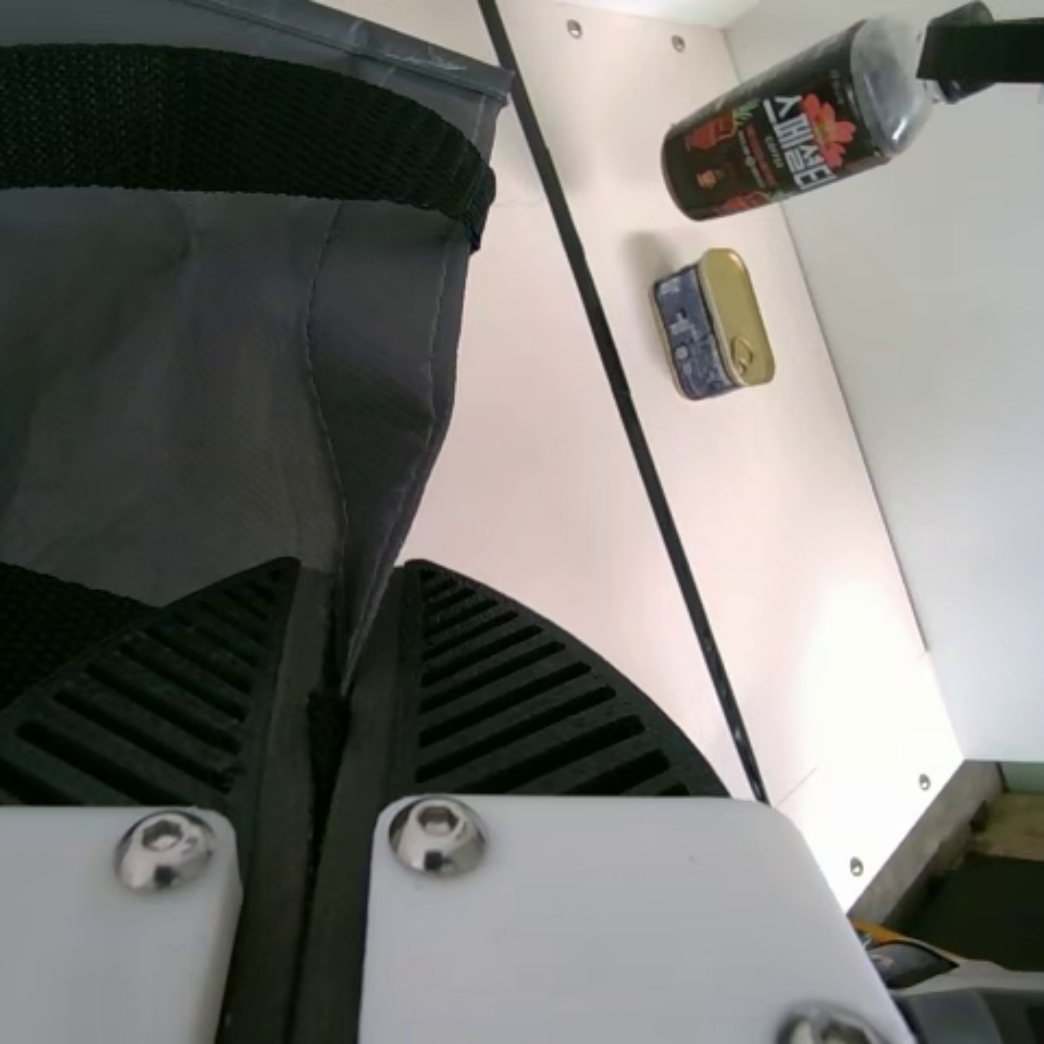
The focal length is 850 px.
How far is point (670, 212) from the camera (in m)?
0.655
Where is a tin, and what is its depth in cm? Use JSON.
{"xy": [703, 305], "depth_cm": 58.2}
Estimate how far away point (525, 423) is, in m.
0.520
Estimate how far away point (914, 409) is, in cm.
73.3
